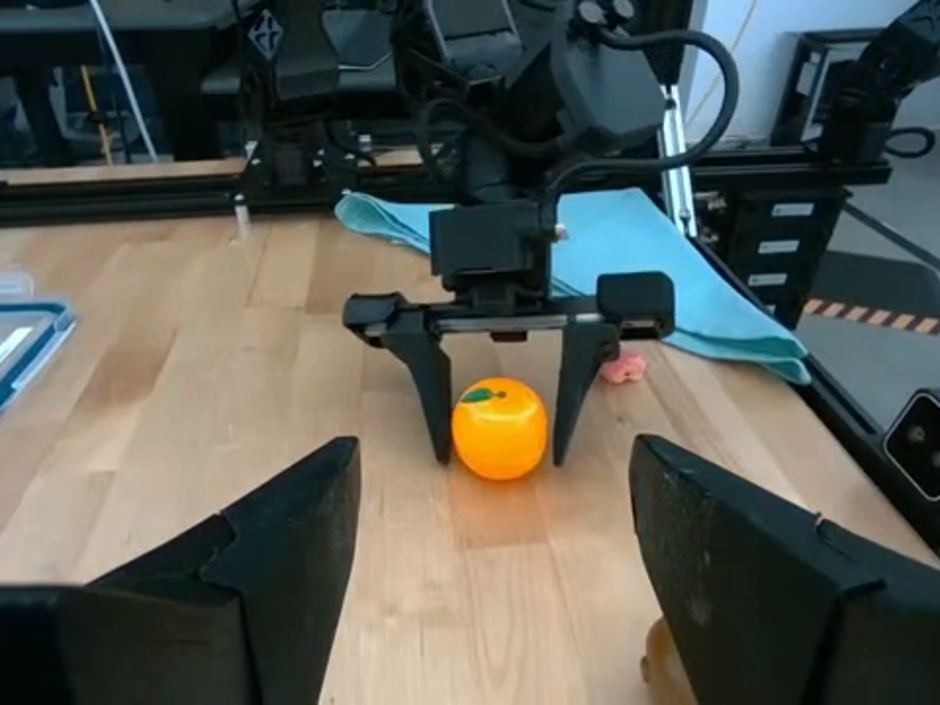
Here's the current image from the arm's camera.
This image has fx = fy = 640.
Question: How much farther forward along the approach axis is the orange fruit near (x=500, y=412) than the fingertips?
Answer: Close to 8.0 inches.

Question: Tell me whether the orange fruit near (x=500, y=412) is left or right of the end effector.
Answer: The answer is right.

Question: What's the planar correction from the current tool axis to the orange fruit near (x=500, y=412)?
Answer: You'd move 0.9 inches right and 3.3 inches down.

